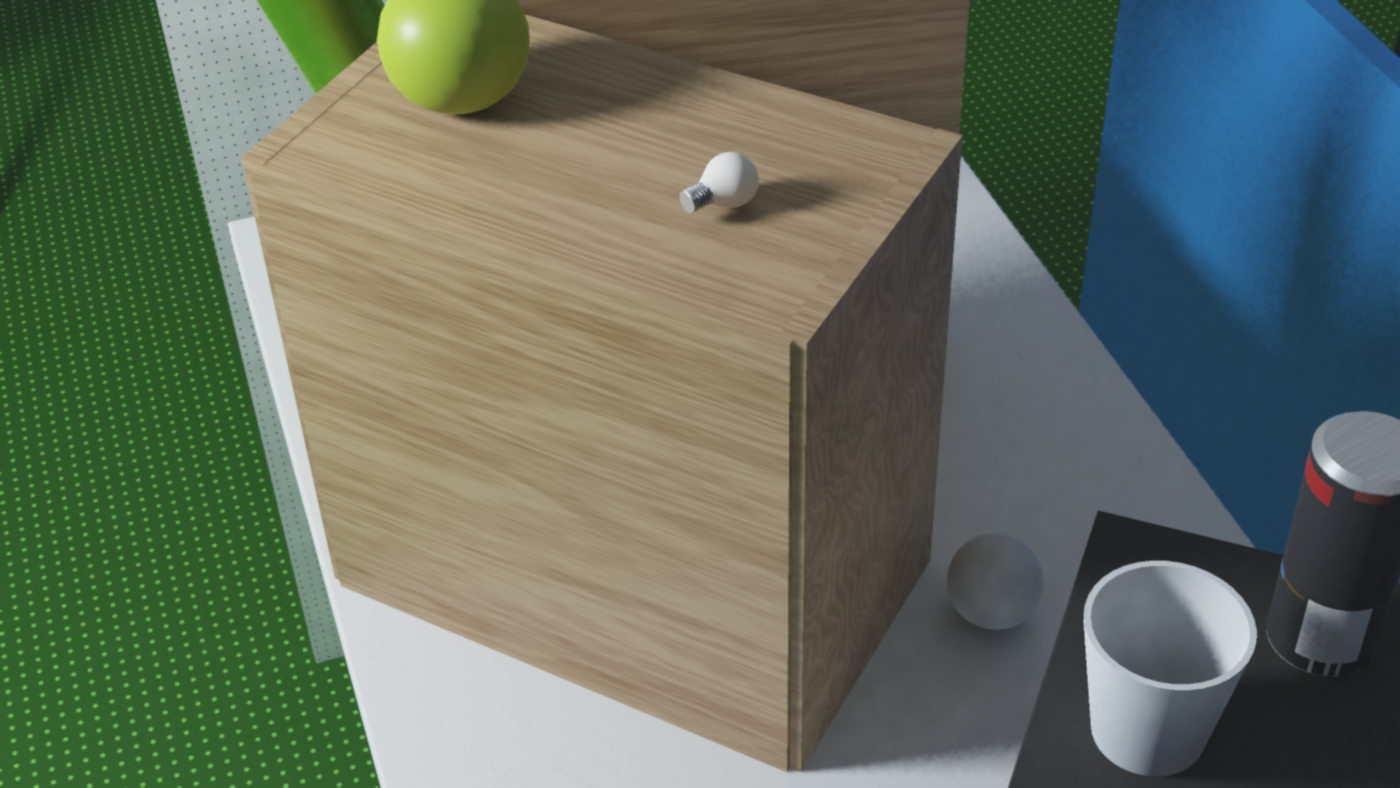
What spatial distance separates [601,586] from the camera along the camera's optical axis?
3.596 feet

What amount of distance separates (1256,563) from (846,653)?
233mm

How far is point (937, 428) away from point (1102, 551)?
0.147 m

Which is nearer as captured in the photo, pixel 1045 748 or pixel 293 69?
pixel 1045 748

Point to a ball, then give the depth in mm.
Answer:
(995, 581), 1155 mm

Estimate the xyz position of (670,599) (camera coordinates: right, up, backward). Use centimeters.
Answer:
(-1.6, -11.0, -107.2)

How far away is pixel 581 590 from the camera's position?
1108mm

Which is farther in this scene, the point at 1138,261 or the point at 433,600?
the point at 1138,261

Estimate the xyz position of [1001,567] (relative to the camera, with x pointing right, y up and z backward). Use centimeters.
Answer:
(17.4, -10.0, -115.7)

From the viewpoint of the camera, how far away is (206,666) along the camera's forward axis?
213.1 cm

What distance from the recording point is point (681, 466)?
99.7cm

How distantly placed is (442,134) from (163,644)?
127.2 cm

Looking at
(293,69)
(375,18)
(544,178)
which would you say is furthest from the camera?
(293,69)

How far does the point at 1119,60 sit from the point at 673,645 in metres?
0.816

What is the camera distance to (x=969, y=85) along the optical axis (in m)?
2.893

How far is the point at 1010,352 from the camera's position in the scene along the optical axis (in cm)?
137.4

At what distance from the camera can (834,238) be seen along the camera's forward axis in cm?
96.1

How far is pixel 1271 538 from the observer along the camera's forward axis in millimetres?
1639

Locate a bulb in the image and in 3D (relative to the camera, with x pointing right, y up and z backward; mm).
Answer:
(723, 183), at (11, 101, -962)
